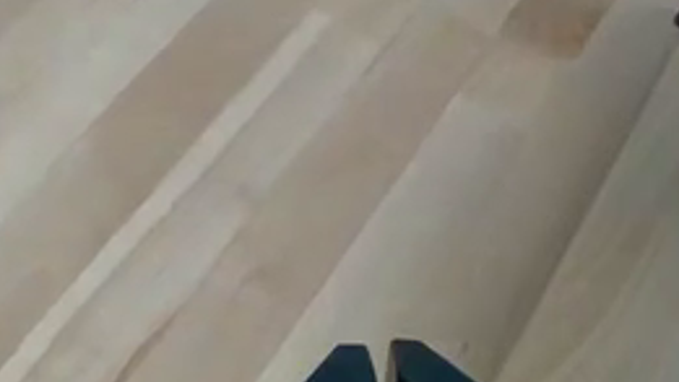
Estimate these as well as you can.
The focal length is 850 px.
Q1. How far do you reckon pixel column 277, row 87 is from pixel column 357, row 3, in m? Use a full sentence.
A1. A string stretched from pixel column 277, row 87 to pixel column 357, row 3 would measure 0.079 metres.

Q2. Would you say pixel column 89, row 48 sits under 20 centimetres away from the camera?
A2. Nope.

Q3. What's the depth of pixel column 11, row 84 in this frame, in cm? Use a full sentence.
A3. Pixel column 11, row 84 lies at roughly 42.2 centimetres from the camera.

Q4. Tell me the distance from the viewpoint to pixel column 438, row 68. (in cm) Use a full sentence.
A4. The depth of pixel column 438, row 68 is 48.5 centimetres.

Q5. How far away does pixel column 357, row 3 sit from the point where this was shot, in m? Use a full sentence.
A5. In camera coordinates, pixel column 357, row 3 has a depth of 0.495 metres.

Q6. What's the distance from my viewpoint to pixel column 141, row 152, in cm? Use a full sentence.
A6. The distance from the camera to pixel column 141, row 152 is 42.0 centimetres.

